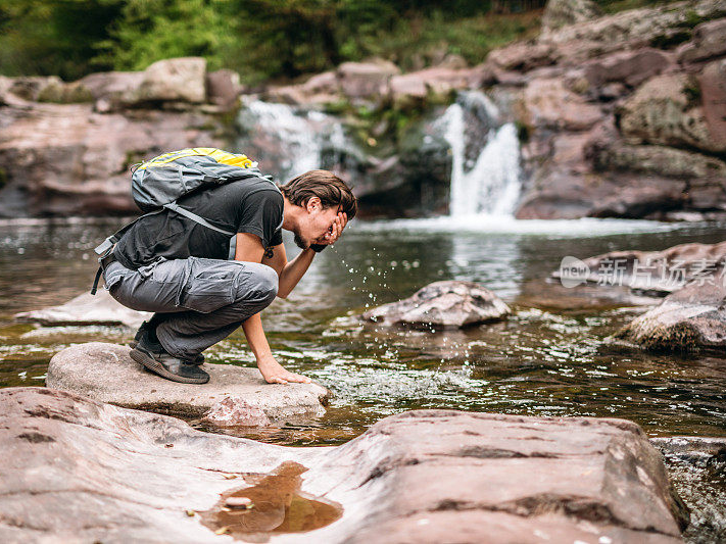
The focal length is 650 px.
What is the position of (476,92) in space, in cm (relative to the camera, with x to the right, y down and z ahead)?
(290, -460, 1645)

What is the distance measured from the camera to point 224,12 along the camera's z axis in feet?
82.1

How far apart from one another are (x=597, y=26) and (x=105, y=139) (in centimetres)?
1271

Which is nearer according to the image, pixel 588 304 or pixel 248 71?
pixel 588 304

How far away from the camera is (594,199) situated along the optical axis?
44.5ft

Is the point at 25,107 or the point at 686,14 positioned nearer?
the point at 686,14

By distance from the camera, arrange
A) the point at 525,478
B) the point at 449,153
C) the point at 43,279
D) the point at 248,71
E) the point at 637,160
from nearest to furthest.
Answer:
the point at 525,478 → the point at 43,279 → the point at 637,160 → the point at 449,153 → the point at 248,71

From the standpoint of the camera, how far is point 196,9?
24213 mm

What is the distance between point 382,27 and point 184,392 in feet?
77.2

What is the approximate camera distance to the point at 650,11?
49.8ft

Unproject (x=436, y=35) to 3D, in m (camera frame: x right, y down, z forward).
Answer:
(2.64, -8.49, 23.07)

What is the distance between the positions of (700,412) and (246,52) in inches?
960

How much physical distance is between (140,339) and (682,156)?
1233 cm

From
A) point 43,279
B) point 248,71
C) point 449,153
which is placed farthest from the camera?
point 248,71

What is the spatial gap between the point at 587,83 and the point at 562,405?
13.2 metres

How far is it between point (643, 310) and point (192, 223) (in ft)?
13.1

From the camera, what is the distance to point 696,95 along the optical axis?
12779mm

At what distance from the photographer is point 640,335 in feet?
14.1

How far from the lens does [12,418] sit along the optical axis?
2.05 metres

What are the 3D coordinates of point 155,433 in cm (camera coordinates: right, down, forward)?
(-81, 63, 253)

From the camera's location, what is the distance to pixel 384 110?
17.5 metres

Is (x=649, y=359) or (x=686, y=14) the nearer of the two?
(x=649, y=359)

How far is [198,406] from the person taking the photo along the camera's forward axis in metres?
3.13
